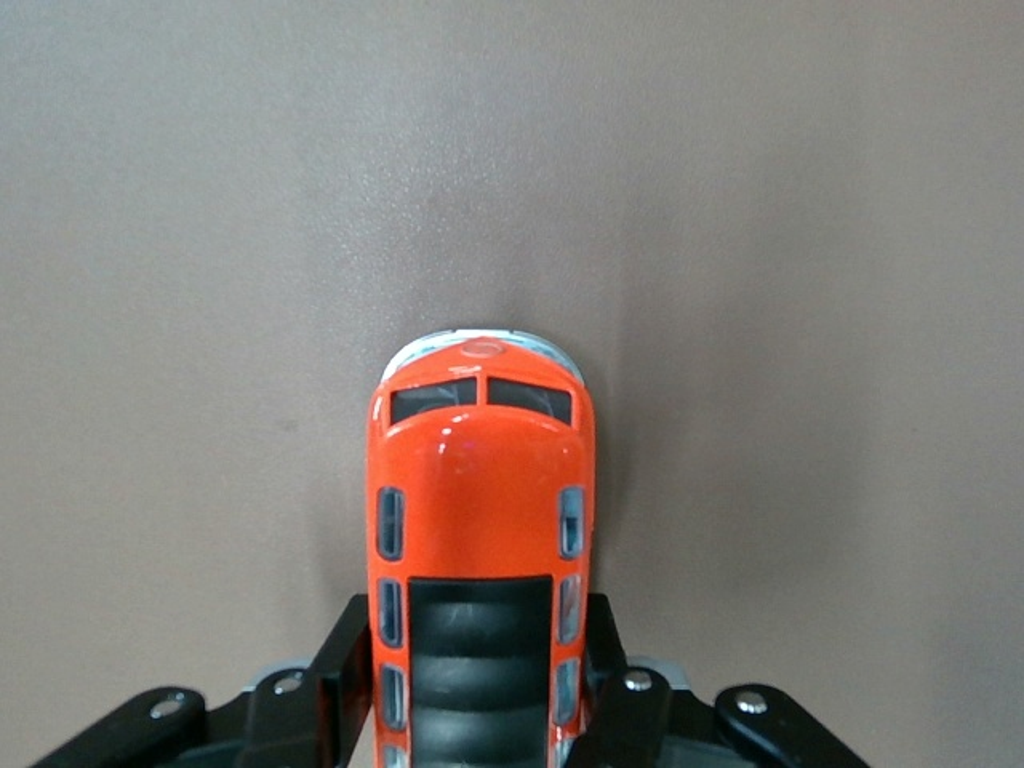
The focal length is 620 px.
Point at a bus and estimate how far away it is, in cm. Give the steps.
Position in the image: (482, 415)
Edges: (368, 548), (589, 548)
Span in pixels = 589 - 368 = 221 px
Real span ≈ 4.4 cm
Depth = focal length × real span / span in pixels = 620 × 4.4 / 221 = 12.3 cm
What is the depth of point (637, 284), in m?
0.16
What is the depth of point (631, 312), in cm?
15.8
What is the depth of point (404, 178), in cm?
15.3
